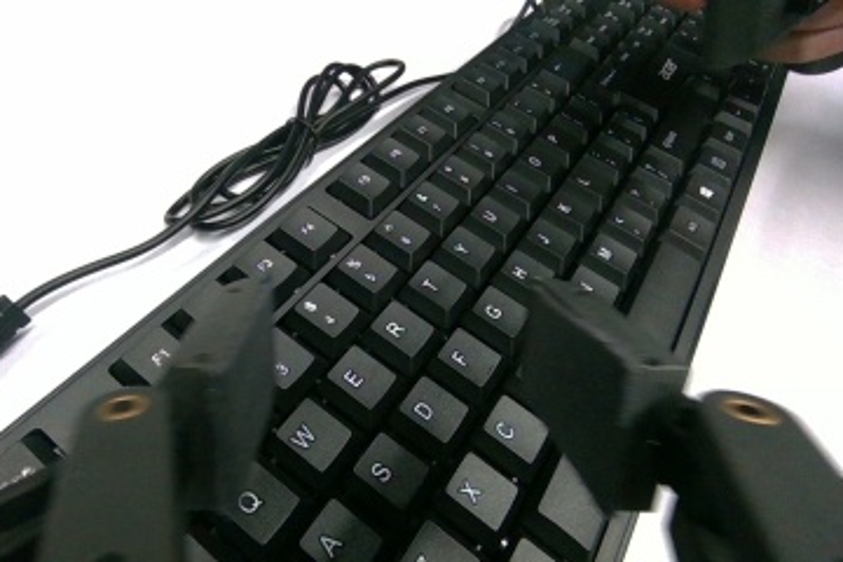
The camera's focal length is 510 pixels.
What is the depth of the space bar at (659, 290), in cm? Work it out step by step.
Physical size ≈ 1.5 cm
Opposite edges: (644, 283), (689, 303)
Apparent size = √((689 − 644)² + (303 − 283)²) = 49 px
Depth = focal length × physical size ÷ apparent size = 510 × 1.5 ÷ 49 = 15.6 cm
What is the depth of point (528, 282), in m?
0.15
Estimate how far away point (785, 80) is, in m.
0.27
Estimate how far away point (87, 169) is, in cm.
18.5
